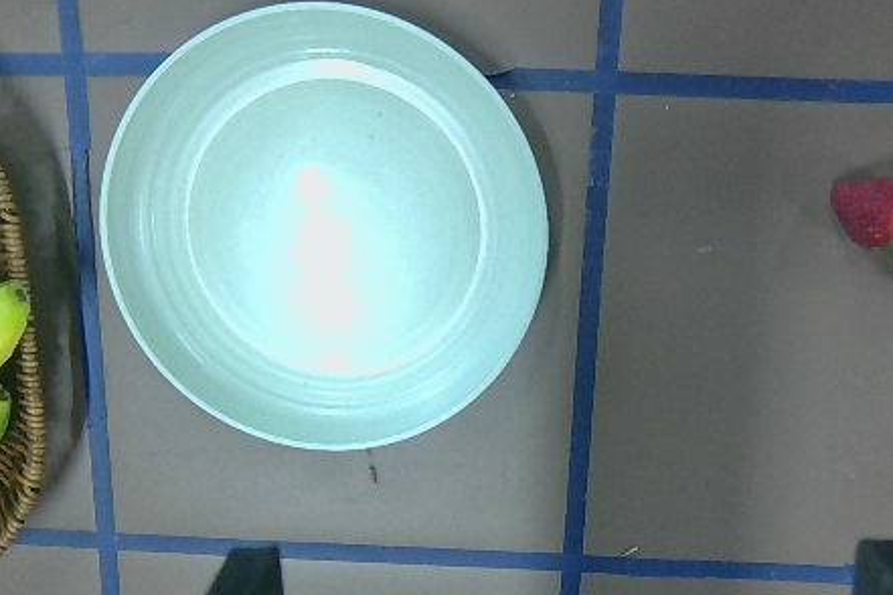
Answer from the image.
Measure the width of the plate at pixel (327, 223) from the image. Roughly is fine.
20cm
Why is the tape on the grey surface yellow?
It isn't yellow; the tape is blue.
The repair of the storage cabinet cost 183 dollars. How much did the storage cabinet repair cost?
183 dollars
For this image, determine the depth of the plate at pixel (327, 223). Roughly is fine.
43cm
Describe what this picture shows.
An overhead view shows a round, pale turquoise plate on a grey surface marked with blue tape lines, with part of a wicker basket holding green items at the left and a red object at the right edge.
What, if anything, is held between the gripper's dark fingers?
The gripper isn't holding anything.
